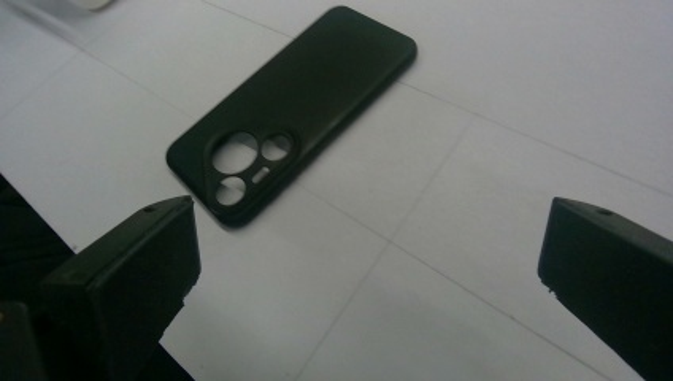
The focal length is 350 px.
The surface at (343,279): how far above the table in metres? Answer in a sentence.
It's 0.000 metres up.
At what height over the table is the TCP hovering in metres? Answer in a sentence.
The drop is 0.070 metres.
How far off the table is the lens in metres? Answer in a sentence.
The camera is at 0.174 metres.
